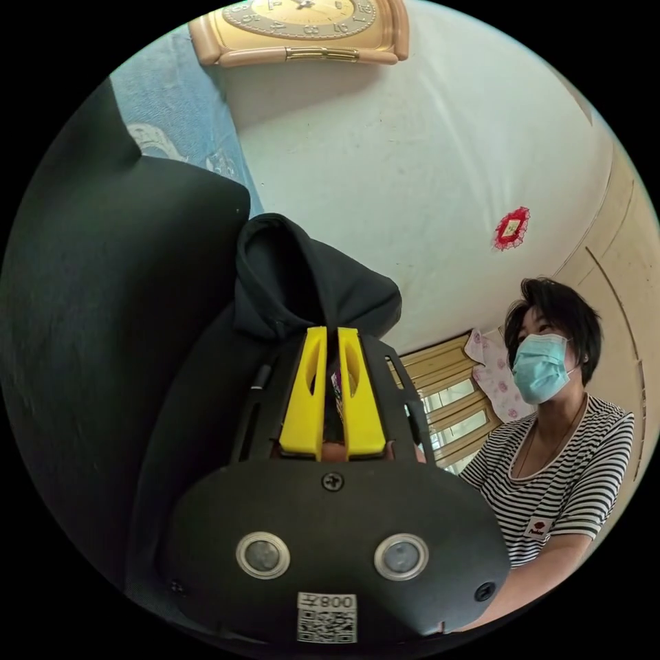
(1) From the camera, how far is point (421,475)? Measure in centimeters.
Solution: Roughly 4.6 centimeters
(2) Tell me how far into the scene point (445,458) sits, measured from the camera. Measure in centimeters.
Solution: Roughly 154.0 centimeters
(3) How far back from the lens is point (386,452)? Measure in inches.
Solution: Roughly 2.4 inches
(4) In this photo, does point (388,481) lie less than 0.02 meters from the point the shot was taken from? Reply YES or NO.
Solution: NO
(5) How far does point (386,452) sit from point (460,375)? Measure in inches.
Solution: Roughly 88.6 inches
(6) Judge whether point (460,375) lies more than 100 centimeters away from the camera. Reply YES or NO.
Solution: YES
